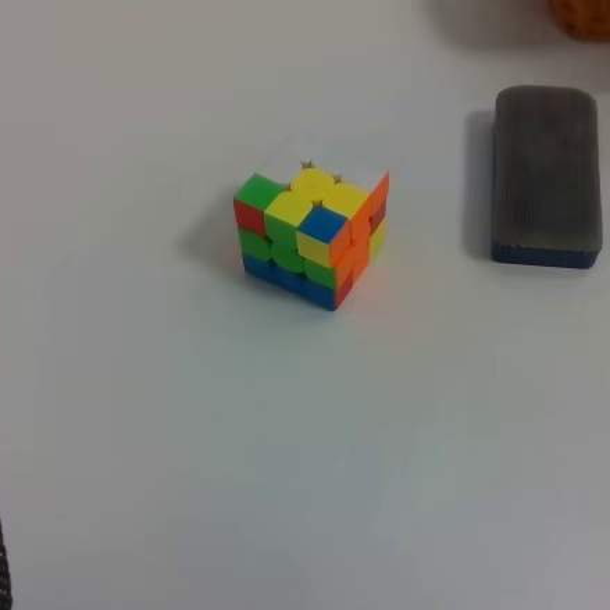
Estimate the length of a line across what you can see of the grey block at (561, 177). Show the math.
True span ≈ 4.3 cm
Edges: (492, 177), (599, 177)
Span in the image = 599 - 492 = 107 px
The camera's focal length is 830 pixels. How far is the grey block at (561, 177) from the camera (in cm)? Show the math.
Distance from the camera = focal length × true span / span in the image = 830 × 4.3 / 107 = 33.4 cm
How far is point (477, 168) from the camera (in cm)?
36.2
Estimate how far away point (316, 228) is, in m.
0.296
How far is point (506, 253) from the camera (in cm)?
33.2
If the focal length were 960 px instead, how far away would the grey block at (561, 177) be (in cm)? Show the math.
Distance from the camera = focal length × true span / span in the image = 960 × 4.3 / 107 = 38.6 cm
